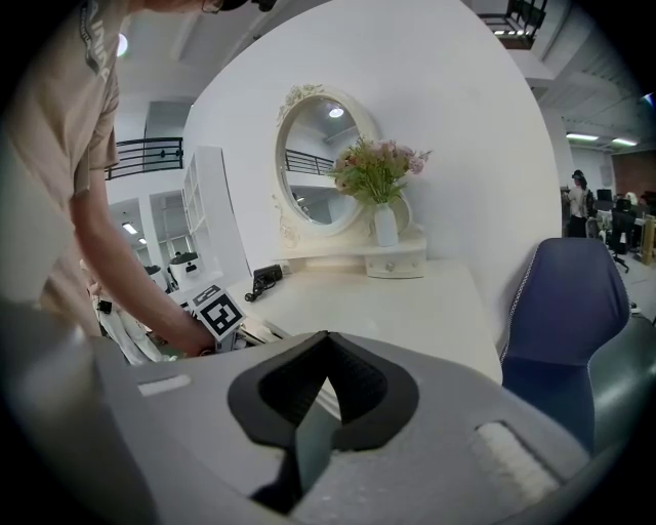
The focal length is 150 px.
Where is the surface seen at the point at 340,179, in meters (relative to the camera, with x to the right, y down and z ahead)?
(0.034, -0.220, 0.433)

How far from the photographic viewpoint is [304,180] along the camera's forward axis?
676 mm

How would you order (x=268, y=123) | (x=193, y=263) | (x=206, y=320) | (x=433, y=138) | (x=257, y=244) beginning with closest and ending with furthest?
(x=206, y=320) < (x=433, y=138) < (x=268, y=123) < (x=257, y=244) < (x=193, y=263)

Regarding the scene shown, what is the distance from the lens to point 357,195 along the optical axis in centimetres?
45.3

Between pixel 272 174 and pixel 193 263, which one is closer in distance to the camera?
pixel 272 174

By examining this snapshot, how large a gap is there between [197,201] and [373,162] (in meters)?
1.531

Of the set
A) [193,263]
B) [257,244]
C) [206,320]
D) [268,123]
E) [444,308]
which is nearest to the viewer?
[206,320]

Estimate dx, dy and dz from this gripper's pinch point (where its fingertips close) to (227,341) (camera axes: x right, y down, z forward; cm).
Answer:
(-16.8, 9.7, 11.2)

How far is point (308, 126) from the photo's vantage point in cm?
57.6

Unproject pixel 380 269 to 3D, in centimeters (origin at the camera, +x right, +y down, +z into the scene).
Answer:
(14.9, 4.2, 43.8)

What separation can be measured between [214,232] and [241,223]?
0.745ft

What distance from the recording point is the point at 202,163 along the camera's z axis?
95.4 centimetres

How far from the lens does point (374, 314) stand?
0.297 metres

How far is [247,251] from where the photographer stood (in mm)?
1213

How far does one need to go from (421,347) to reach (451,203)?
43.1 centimetres

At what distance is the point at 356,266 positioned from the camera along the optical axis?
600 millimetres

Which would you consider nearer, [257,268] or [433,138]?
[433,138]

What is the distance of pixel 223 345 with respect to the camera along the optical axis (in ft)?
0.703

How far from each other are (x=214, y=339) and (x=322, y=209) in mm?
594

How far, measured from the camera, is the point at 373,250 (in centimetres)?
43.4

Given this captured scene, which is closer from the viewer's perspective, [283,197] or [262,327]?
[262,327]

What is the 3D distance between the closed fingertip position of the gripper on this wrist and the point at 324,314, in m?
0.248

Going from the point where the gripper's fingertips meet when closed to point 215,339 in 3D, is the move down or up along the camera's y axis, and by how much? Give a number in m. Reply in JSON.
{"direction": "down", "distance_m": 0.087}

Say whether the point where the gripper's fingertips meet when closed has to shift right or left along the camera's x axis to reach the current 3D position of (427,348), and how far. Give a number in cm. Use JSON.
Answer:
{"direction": "right", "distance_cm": 14.9}

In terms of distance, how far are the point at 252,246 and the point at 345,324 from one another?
105.7cm

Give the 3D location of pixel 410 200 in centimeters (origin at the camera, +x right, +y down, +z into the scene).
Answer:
(26.5, -17.7, 46.0)

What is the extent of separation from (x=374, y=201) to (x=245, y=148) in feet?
3.246
